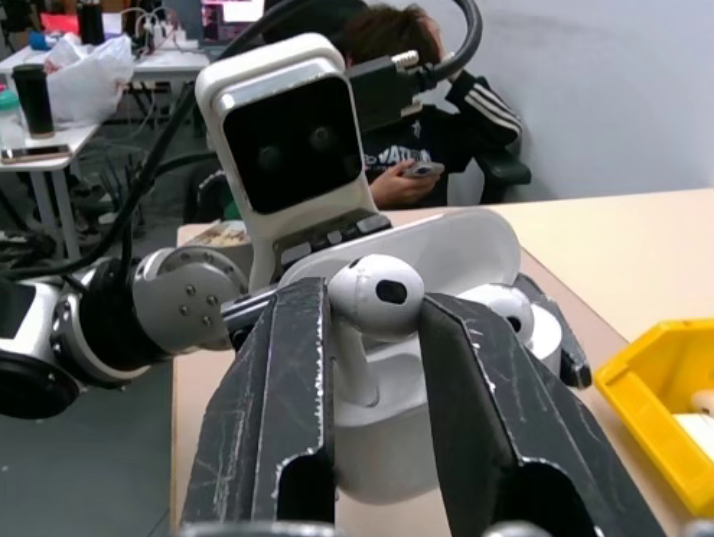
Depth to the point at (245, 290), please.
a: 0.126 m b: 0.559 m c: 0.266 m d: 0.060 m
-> c
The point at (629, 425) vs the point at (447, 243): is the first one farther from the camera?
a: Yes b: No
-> a
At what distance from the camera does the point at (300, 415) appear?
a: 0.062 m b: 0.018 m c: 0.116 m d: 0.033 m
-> a
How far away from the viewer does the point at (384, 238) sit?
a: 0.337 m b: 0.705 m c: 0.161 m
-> c
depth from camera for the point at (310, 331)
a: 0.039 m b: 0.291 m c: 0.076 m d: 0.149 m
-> c
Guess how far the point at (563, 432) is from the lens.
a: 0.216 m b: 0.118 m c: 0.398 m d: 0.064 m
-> d
